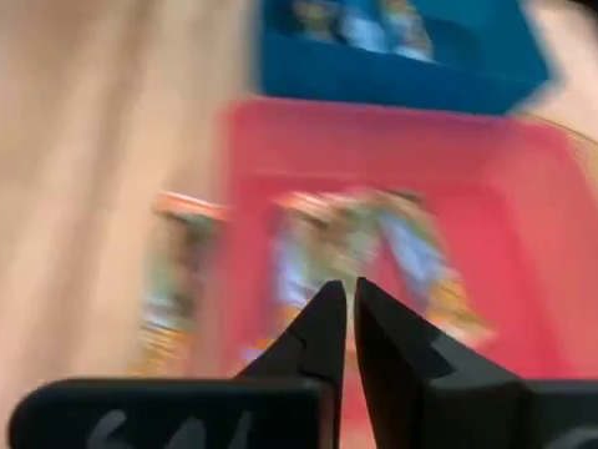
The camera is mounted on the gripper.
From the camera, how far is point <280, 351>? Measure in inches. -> 2.6 in
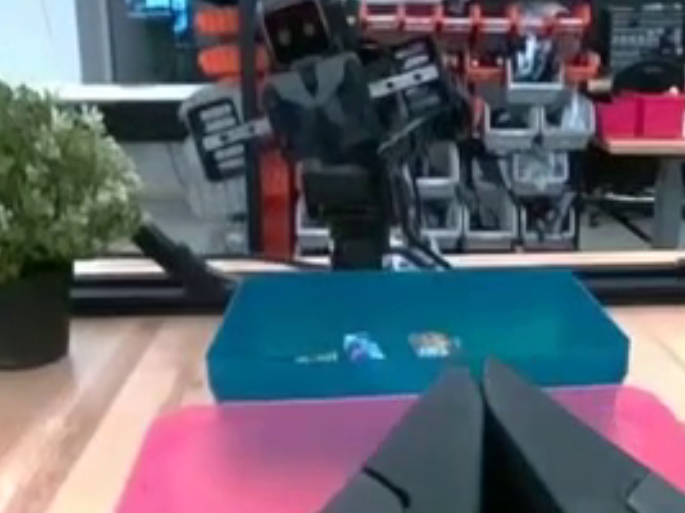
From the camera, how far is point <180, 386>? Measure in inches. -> 24.3 in
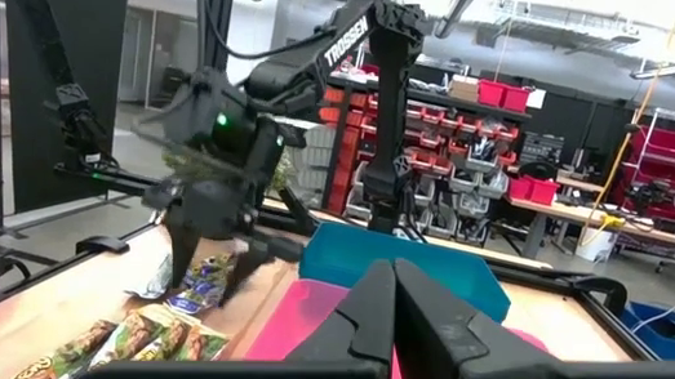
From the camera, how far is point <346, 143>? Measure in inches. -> 109.0 in
